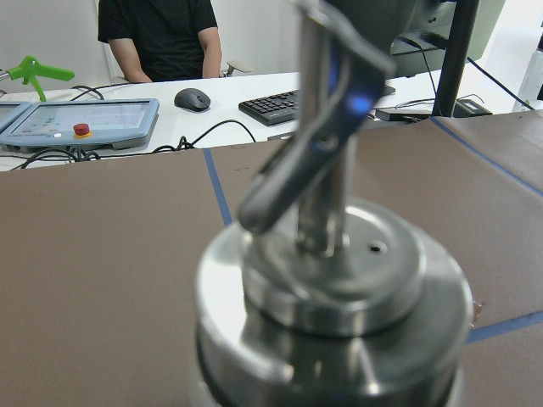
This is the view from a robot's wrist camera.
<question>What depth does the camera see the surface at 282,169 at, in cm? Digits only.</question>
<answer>12.0</answer>
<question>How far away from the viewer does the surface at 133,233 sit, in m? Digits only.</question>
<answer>0.427</answer>
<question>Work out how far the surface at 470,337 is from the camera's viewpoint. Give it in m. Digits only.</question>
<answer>0.321</answer>
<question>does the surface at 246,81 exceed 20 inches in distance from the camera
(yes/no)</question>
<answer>Yes.</answer>
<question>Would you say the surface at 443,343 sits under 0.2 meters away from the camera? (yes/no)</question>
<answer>Yes.</answer>
